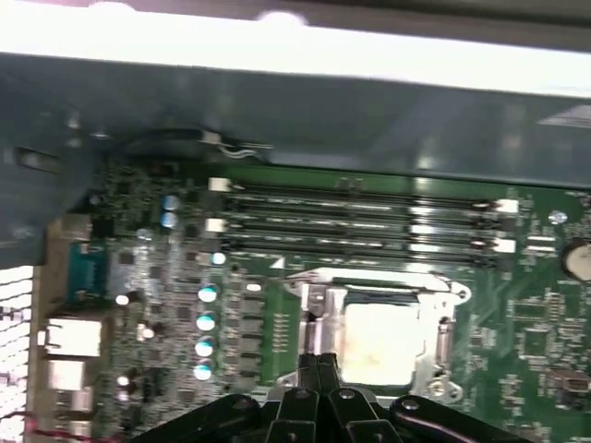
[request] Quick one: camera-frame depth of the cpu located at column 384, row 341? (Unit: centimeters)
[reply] 19.6
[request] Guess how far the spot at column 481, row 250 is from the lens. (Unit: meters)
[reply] 0.199
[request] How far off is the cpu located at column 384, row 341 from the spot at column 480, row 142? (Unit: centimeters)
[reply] 11.5
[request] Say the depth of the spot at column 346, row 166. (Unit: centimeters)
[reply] 20.2
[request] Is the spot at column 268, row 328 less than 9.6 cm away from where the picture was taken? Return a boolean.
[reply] false
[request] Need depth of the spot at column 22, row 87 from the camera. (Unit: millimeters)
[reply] 101
